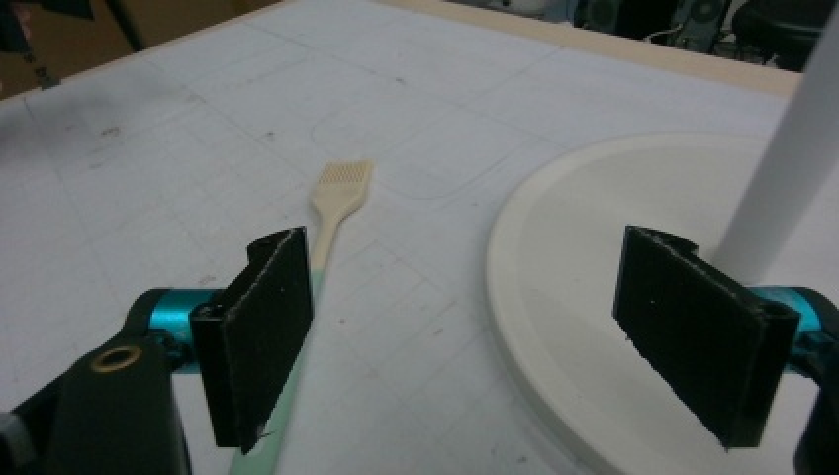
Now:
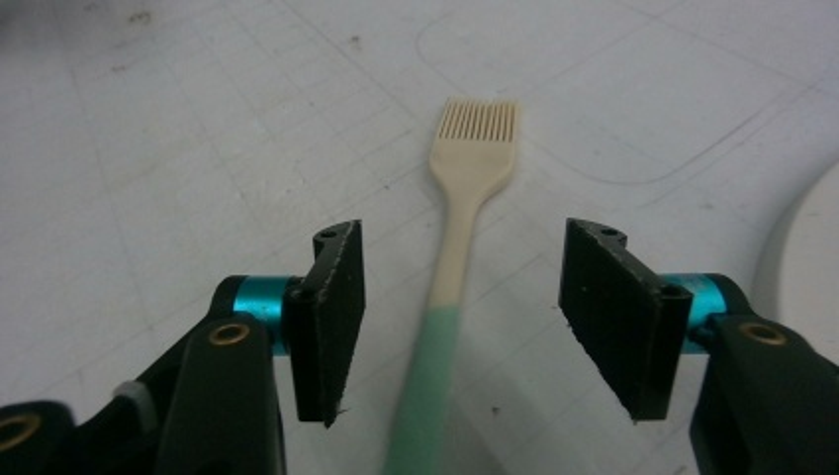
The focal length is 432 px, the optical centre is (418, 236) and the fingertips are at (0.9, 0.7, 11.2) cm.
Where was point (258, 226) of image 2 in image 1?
[200, 248]
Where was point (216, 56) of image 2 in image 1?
[170, 152]
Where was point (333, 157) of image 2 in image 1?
[252, 204]
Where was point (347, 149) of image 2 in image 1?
[261, 199]
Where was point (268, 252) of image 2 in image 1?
[206, 261]
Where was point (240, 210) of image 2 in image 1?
[187, 241]
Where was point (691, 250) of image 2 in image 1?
[463, 229]
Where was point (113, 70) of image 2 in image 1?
[91, 167]
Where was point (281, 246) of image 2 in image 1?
[216, 257]
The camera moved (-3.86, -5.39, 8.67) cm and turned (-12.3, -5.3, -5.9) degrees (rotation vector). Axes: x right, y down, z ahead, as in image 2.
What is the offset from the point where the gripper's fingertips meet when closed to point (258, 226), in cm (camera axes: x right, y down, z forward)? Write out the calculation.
In image 1: (200, 248)
Lens distortion: small
With the camera's turn undone = (200, 248) rotated by (12.3, 5.3, 5.9) degrees = (249, 136)
Disparity in y = 136 − 226 = -90 px
Pixels from centre = 136 − 236 = -100 px
Depth = (focal length × move down − pixels from centre × move ahead) ÷ disparity = (432 × (-5.39) − (-100) × 8.67) ÷ (-90) = (-2328.48 − (-867)) ÷ (-90) = -1461.48 ÷ (-90) = 16.2 cm
Right of the camera = (x − centre x) × depth ÷ focal length = (258 − 418) × 16.2 ÷ 432 = -6.0 cm
Down from the camera = (y − centre y) × depth ÷ focal length = (226 − 236) × 16.2 ÷ 432 = -0.4 cm
From the fingertips = (right, down, depth) − fingertips = (-6.0, -0.4, 16.2) − (0.9, 0.7, 11.2) = (-6.9, -1.1, 5.0) cm
Between the fingers? no
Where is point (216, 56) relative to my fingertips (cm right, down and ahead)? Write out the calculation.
In image 1: (170, 152)
Lens distortion: small
With the camera's turn undone = (170, 152) rotated by (12.3, 5.3, 5.9) degrees = (220, 32)
Disparity in y = 32 − 56 = -24 px
Pixels from centre = 32 − 236 = -204 px
Depth = (focal length × move down − pixels from centre × move ahead) ÷ disparity = (432 × (-5.39) − (-204) × 8.67) ÷ (-24) = (-2328.48 − (-1768.68)) ÷ (-24) = -559.8 ÷ (-24) = 23.3 cm
Right of the camera = (x − centre x) × depth ÷ focal length = (216 − 418) × 23.3 ÷ 432 = -10.9 cm
Down from the camera = (y − centre y) × depth ÷ focal length = (56 − 236) × 23.3 ÷ 432 = -9.7 cm
From the fingertips = (right, down, depth) − fingertips = (-10.9, -9.7, 23.3) − (0.9, 0.7, 11.2) = (-11.8, -10.4, 12.1) cm
Between the fingers? no
